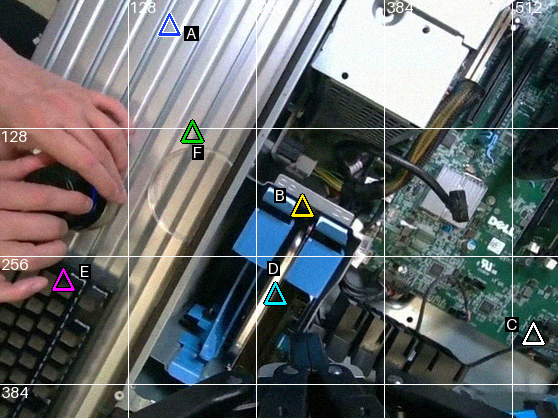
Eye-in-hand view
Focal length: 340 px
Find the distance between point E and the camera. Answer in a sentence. That's 316 mm.
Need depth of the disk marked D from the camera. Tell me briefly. 187 mm from the camera.
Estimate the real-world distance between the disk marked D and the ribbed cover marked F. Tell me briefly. Roughly 212 mm in a straight line.
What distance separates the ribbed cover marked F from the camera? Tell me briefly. Roughly 338 mm.
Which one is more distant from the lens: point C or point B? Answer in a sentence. The farther one is point C.
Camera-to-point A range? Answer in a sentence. The depth is 333 mm.
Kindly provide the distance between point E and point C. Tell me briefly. Roughly 441 mm in a straight line.
